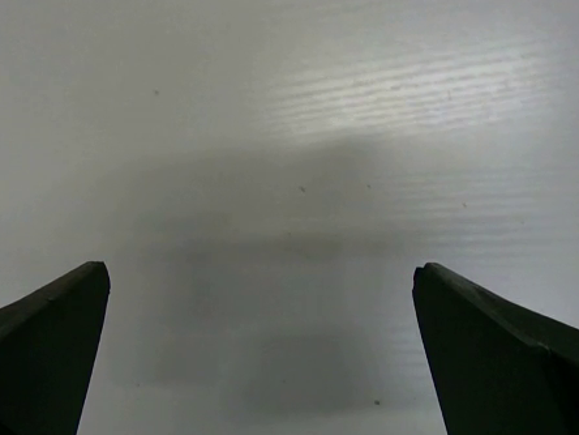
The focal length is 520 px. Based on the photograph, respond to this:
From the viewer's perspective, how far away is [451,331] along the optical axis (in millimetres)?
121

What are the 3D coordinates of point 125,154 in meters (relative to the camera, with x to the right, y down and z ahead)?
(-0.074, -0.028, 0.229)

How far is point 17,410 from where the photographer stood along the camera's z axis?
0.311 feet

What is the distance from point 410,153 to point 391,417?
0.385 ft

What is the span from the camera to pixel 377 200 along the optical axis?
22.1 centimetres

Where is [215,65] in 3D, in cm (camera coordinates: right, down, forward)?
(-3.2, -6.6, 22.0)

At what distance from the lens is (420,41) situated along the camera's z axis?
0.690ft

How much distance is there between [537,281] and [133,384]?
0.616 ft

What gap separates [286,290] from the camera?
0.23 metres

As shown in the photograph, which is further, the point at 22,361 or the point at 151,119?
the point at 151,119

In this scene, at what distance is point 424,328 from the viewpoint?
142 millimetres

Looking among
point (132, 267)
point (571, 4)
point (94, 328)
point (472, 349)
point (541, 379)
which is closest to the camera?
point (541, 379)

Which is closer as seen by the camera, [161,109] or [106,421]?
[161,109]

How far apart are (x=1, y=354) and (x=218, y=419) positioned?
170 mm

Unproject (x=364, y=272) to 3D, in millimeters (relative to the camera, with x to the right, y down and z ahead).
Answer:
(32, 24, 226)

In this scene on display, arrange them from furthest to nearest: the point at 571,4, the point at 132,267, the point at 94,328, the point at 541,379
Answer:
the point at 132,267
the point at 571,4
the point at 94,328
the point at 541,379

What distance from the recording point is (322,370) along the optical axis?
23.4 centimetres

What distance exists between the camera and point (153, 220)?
232 mm

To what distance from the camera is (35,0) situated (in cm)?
22.3

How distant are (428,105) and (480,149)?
28mm

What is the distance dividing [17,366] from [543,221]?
199mm

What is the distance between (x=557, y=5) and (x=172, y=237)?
18.7cm

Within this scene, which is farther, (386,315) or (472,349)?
(386,315)
